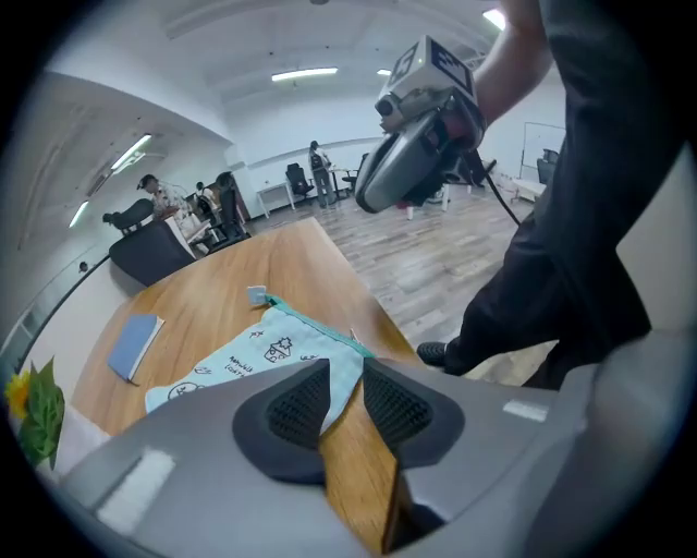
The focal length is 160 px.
What's the distance from my viewpoint to pixel [339, 232]?
2.28 m
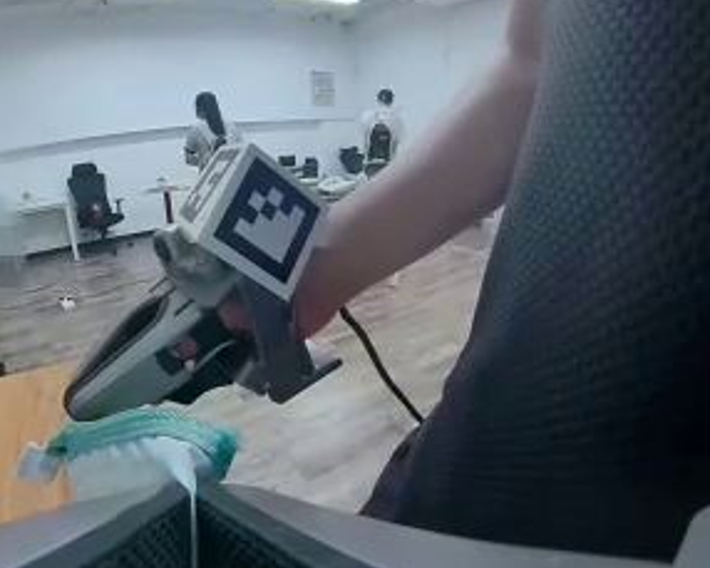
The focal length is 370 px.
What's the distance from my viewpoint to pixel [358, 507]?
1.18 m
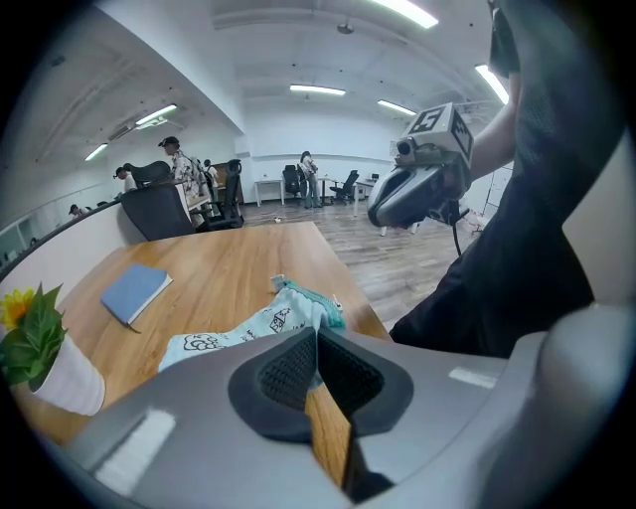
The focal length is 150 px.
What's the distance from my viewpoint to pixel [238, 156]?
3.42 m
